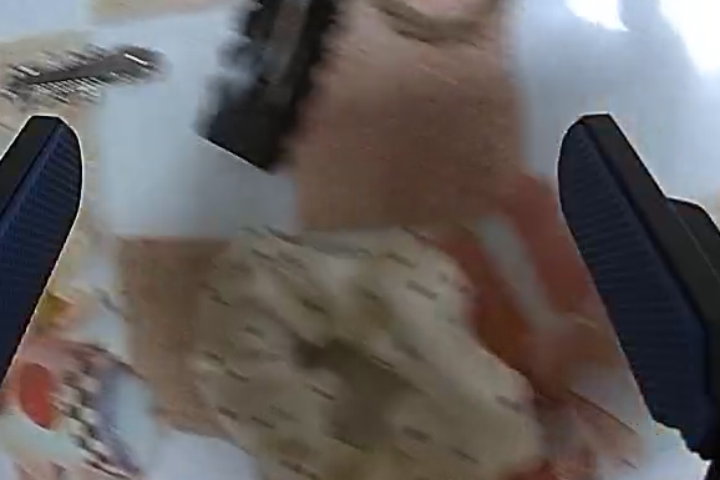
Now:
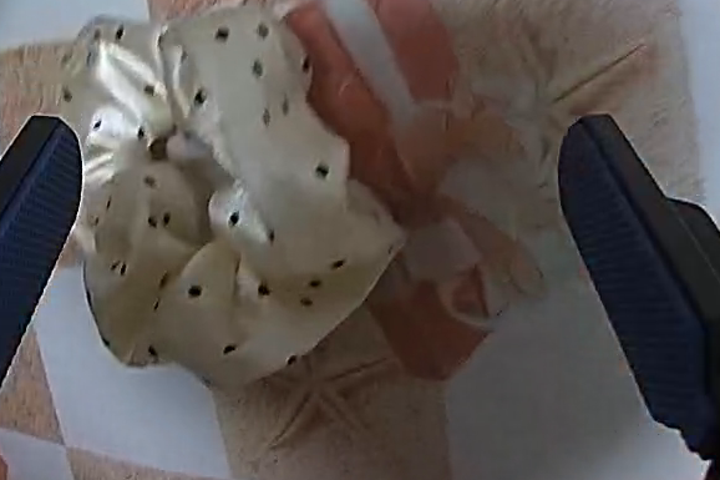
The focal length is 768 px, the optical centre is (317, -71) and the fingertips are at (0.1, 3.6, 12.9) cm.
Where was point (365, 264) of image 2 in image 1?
[498, 449]
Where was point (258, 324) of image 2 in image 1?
out of view
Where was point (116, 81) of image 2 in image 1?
[276, 297]
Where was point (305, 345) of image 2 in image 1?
out of view
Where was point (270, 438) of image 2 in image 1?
out of view
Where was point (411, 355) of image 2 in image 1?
out of view
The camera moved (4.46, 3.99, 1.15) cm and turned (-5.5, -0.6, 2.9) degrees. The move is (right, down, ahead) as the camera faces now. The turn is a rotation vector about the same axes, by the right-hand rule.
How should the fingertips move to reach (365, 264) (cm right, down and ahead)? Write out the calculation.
Match in image 1: (498, 449)
Lens distortion: too large to triangulate
Depth by eye ≈ 13.9 cm
Right of the camera ≈ 0.9 cm
Down from the camera ≈ 6.5 cm
Offset = (right, down, depth) - fingertips = (0.9, 6.5, 13.9) - (0.1, 3.6, 12.9) = (0.8, 2.9, 1.0) cm
Would the fingertips close on that exact spot? no
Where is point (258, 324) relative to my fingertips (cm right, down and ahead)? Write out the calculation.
Match in image 1: out of view, so can't triangulate
Depth by eye ≈ 13.3 cm
Right of the camera ≈ -1.1 cm
Down from the camera ≈ 7.6 cm
Offset = (right, down, depth) - fingertips = (-1.1, 7.6, 13.3) - (0.1, 3.6, 12.9) = (-1.2, 4.0, 0.4) cm
Would the fingertips close on that exact spot? no
